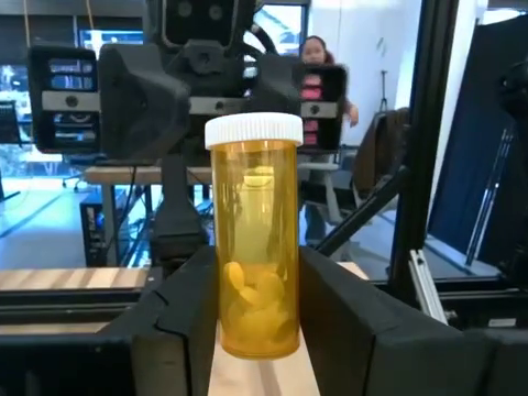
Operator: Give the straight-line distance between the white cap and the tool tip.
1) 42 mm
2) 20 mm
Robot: 1) 42 mm
